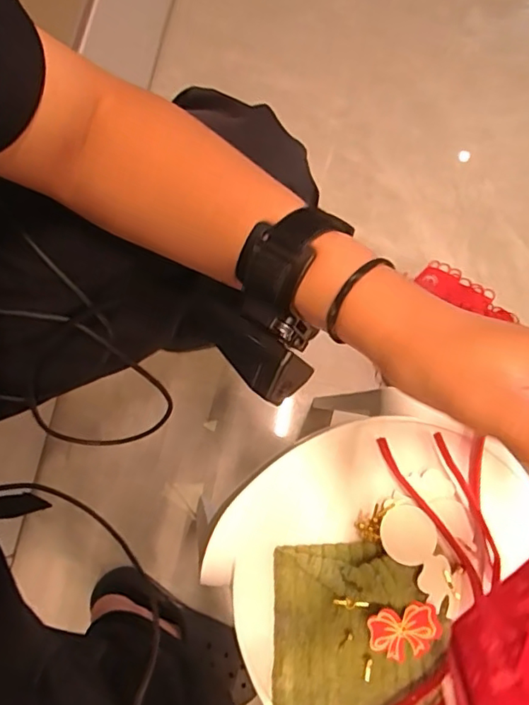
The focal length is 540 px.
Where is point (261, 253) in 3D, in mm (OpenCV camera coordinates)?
(-2, -49, 265)

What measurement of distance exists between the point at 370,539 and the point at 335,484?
4.7cm

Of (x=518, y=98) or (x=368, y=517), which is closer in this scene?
(x=368, y=517)

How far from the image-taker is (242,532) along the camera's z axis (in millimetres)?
405

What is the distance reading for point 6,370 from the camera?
44.6 cm

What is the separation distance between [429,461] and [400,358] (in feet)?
0.717

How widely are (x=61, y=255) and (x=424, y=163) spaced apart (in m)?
0.741

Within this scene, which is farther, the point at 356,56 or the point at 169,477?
the point at 356,56

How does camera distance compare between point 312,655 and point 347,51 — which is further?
point 347,51

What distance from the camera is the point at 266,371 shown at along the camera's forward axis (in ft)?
0.923

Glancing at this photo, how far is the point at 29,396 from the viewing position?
475mm

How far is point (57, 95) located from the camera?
0.274m

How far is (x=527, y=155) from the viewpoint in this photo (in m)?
0.953

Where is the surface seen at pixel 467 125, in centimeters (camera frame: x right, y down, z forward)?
(36.6, -40.9, 97.5)

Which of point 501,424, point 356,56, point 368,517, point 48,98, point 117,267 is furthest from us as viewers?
point 356,56

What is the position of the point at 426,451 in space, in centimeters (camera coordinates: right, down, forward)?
(12.5, 7.6, 41.6)

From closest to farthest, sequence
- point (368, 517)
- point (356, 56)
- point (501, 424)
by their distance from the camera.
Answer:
point (501, 424)
point (368, 517)
point (356, 56)

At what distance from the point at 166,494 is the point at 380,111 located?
2.382ft

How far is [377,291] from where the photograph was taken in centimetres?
24.6

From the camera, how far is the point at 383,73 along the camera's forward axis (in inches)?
38.27

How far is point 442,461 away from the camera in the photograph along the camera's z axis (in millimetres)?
413

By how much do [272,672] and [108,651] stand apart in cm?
13.8

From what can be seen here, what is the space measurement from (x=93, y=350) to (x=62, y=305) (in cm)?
4.9
